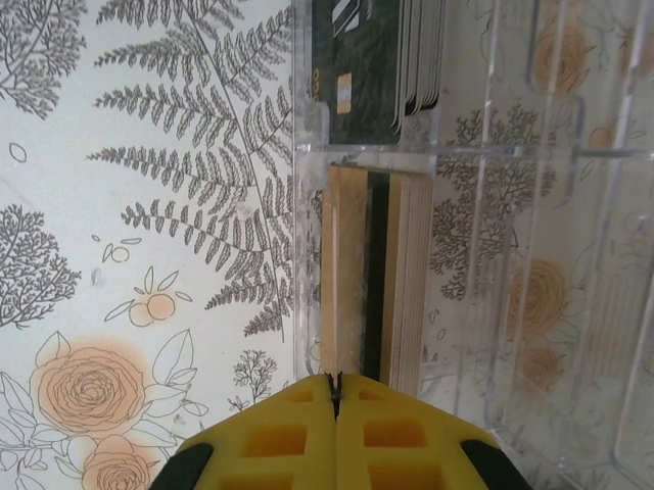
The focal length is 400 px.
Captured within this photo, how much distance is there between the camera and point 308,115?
14.1cm

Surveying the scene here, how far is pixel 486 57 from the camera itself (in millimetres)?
157

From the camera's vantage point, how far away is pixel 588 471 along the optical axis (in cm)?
22.9

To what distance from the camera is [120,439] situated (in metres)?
0.16

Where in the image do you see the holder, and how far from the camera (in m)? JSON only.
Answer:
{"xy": [510, 255], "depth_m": 0.182}

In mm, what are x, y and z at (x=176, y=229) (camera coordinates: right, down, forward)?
(-57, -6, 146)

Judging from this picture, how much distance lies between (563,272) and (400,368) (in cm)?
12.1

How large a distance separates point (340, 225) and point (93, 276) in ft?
0.30

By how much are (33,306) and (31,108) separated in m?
0.07

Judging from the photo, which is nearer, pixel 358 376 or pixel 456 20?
pixel 358 376

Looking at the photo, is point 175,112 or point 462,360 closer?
point 175,112

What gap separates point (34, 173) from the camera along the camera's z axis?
0.433 ft

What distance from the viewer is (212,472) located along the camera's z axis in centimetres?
5.7

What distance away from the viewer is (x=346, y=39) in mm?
112

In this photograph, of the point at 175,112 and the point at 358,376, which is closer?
the point at 358,376

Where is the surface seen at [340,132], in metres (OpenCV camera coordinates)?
(0.003, -0.035, 0.125)

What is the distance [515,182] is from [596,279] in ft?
0.23

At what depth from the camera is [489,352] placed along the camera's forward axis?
19.2 centimetres
